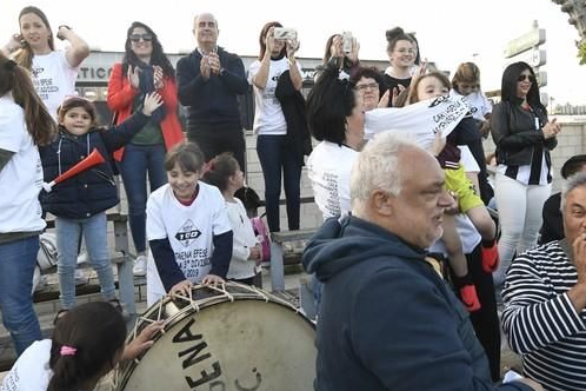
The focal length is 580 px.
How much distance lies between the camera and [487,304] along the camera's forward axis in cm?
317

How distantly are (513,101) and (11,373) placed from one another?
402 cm

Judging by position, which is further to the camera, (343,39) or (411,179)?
(343,39)

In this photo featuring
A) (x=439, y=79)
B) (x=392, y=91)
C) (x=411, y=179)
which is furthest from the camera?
(x=392, y=91)

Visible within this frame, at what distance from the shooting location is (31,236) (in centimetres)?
282

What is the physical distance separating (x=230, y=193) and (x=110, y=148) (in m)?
0.97

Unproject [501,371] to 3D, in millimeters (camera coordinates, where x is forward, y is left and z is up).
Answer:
(3747, -1369, -1153)

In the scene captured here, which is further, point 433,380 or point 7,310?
point 7,310

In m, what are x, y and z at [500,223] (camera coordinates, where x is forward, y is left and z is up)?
(4.60, -1.68, -0.22)

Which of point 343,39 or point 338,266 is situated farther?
point 343,39

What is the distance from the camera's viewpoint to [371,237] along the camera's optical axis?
57.9 inches

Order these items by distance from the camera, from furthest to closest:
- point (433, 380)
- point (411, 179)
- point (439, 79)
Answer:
1. point (439, 79)
2. point (411, 179)
3. point (433, 380)

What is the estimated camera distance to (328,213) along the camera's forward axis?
3015 mm

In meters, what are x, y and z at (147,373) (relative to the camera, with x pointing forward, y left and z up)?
(2.15, 0.53, -0.65)

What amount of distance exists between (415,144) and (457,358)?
2.01ft

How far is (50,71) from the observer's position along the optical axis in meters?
4.39

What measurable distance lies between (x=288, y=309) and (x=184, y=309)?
0.41 m

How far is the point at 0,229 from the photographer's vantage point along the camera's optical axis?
2697 mm

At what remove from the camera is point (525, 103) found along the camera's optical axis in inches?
185

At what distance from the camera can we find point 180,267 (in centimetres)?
328

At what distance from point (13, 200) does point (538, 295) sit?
2.34 m

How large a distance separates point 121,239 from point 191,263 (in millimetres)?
1780

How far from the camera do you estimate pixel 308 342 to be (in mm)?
2334
